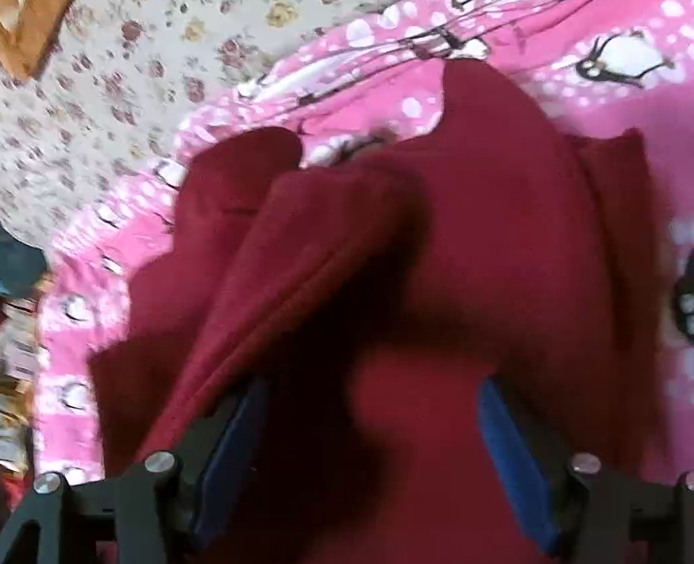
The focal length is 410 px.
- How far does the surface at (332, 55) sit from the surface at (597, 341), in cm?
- 24.3 cm
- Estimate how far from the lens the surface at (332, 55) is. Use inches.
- 9.9 in
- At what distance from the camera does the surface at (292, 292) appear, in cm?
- 11.5 cm
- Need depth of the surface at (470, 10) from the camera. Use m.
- 0.208 m
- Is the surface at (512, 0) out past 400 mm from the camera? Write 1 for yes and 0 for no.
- 0
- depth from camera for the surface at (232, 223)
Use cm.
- 16.1 cm
